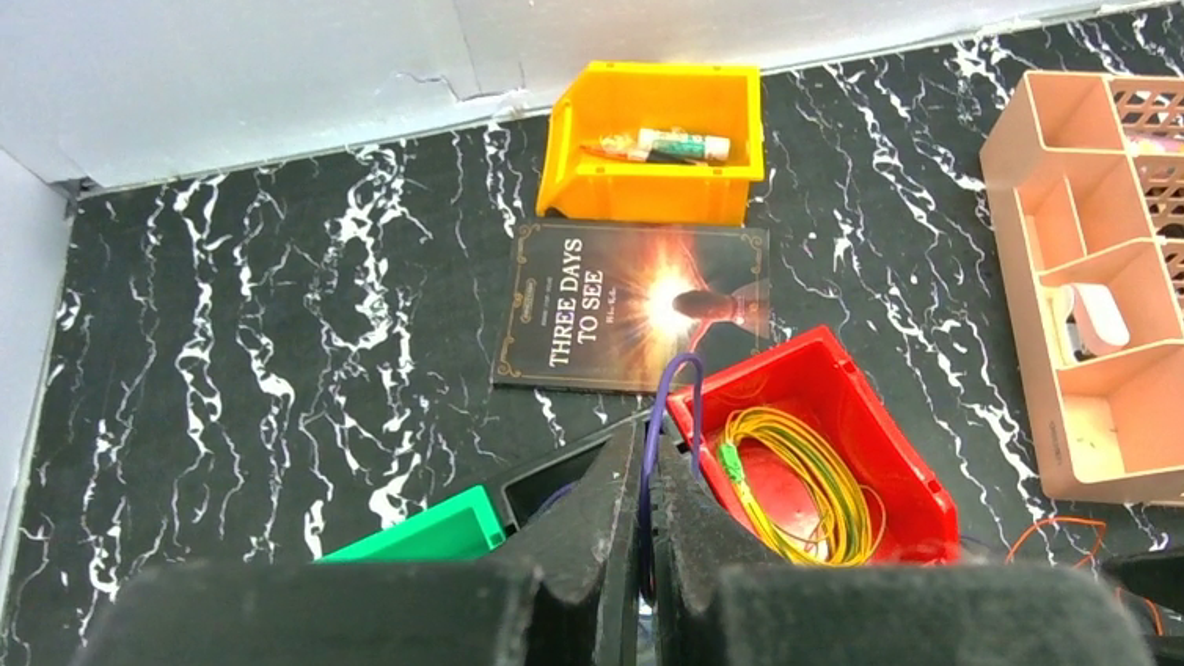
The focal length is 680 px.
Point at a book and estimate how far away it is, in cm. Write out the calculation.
Location: (635, 294)
Opposite edges: (510, 302), (769, 313)
Size in pixels = √((769 - 510)² + (313 - 302)²) = 259 px
Real size ≈ 20.4 cm
Distance from the camera = focal length · real size / size in pixels = 680 · 20.4 / 259 = 53.6 cm
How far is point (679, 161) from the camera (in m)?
0.588
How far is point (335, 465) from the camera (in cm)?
49.1
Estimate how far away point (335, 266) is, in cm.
56.8
